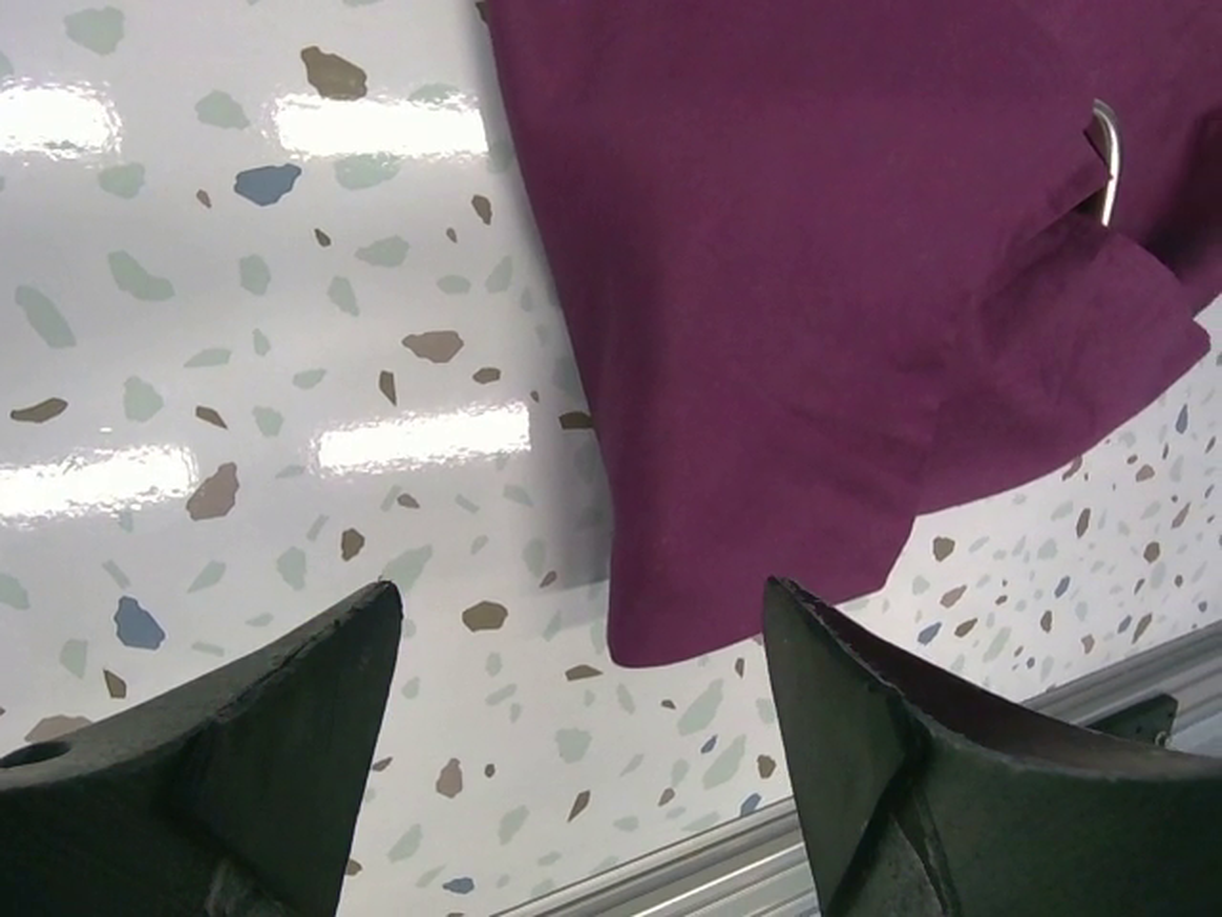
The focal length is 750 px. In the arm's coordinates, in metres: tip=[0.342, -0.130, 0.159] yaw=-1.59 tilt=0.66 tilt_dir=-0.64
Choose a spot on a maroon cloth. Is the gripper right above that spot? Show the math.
Maroon cloth: at (850, 316)
Where the gripper would land: (431, 416)
Offset right in the image: about 0.159 m
Offset up in the image: about 0.034 m
Image right, in the arm's axes = (cos(yaw), sin(yaw)) = (cos(-1.59), sin(-1.59)) = (-0.019, -1.000)
Image up, in the arm's axes = (-sin(yaw), cos(yaw)) = (1.000, -0.019)
Move = offset right * image right + offset up * image up = 0.159 * (-0.019, -1.000) + 0.034 * (1.000, -0.019) = (0.031, -0.160) m
New position = tip + move = (0.342, -0.130) + (0.031, -0.160) = (0.373, -0.290) m
Distance to move = sqrt(0.031^2 + (-0.160)^2) = 0.163 m
Lined up (within 0.02 m)? 0.163 >= 0.02, so no
